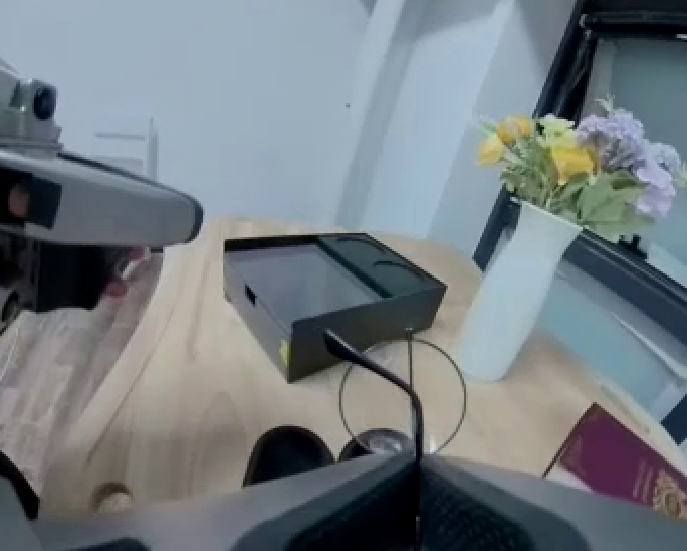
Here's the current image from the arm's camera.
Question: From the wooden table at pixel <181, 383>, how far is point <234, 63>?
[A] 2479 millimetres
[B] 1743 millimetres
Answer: [B] 1743 millimetres

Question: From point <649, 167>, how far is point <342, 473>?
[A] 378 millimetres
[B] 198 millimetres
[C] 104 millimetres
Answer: [A] 378 millimetres

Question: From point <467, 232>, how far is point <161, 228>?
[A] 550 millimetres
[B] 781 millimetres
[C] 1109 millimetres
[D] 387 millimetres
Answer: [C] 1109 millimetres

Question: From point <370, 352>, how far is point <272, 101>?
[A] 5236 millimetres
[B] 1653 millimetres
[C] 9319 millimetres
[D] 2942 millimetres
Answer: [B] 1653 millimetres

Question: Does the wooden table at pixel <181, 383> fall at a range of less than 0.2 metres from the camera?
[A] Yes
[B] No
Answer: [B] No

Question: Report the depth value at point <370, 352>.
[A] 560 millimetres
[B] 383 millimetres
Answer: [B] 383 millimetres

